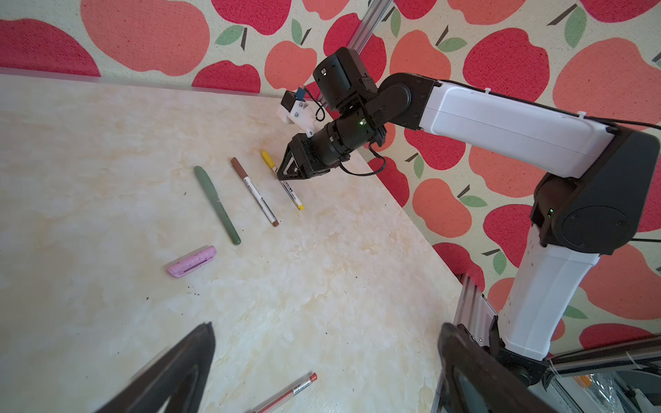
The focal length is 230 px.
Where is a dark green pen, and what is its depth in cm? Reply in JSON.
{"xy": [200, 174], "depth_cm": 36.8}
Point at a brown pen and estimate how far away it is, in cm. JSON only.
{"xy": [239, 169], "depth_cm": 41.9}
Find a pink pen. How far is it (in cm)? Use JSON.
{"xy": [306, 382], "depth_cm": 29.3}
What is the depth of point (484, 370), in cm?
6.9
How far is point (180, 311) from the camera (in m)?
0.27
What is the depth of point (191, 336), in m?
0.08
